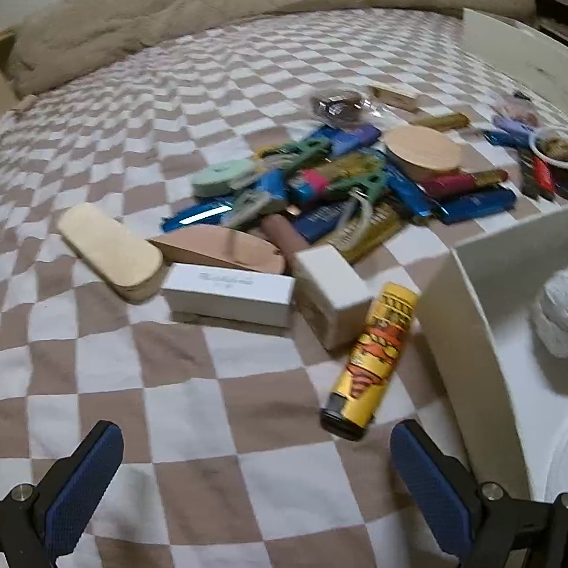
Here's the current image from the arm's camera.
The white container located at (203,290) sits 15.5cm from the camera.
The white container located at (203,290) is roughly 2.5cm across.
